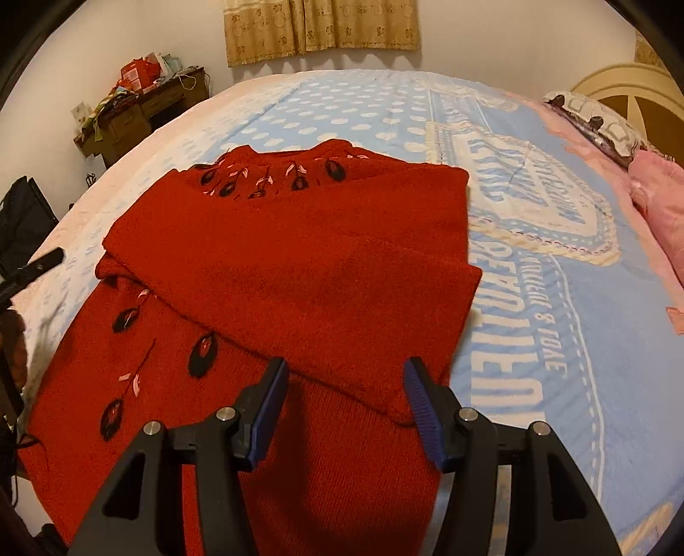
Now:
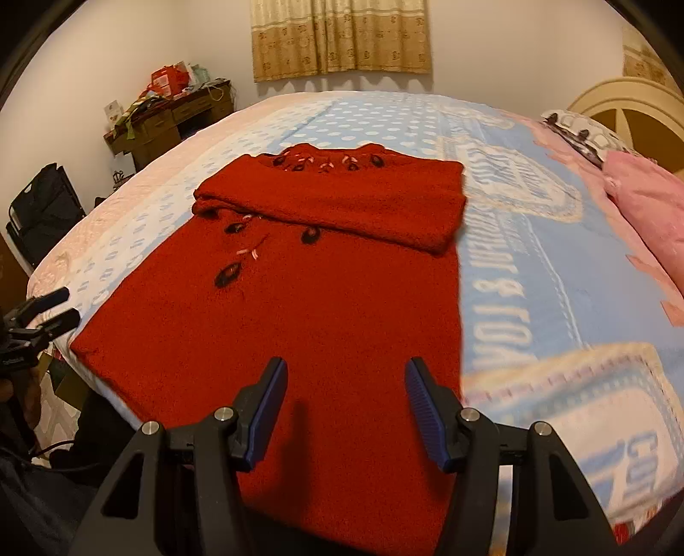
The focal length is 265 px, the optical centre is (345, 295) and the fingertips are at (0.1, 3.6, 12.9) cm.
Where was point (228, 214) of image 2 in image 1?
[126, 286]
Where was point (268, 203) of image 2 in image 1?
[171, 268]
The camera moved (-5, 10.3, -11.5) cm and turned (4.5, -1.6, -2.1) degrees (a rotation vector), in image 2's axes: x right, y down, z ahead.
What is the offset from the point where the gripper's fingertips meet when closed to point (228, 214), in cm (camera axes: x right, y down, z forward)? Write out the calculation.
Match in image 1: (126, 286)
Lens distortion: too large to triangulate
Depth ≈ 30.4 cm
Right of the camera ≈ -14.9 cm
Down from the camera ≈ -10.4 cm
Offset = (right, down, depth) − fingertips = (-14.9, -10.4, 30.4) − (0.1, 3.6, 12.9) = (-15.0, -14.0, 17.5) cm
Would closing now pinch that exact spot? no
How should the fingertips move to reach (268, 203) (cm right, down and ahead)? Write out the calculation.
Match in image 1: (171, 268)
Lens distortion: too large to triangulate
Depth ≈ 29.6 cm
Right of the camera ≈ -9.2 cm
Down from the camera ≈ -11.1 cm
Offset = (right, down, depth) − fingertips = (-9.2, -11.1, 29.6) − (0.1, 3.6, 12.9) = (-9.3, -14.7, 16.7) cm
Would closing now pinch that exact spot? no
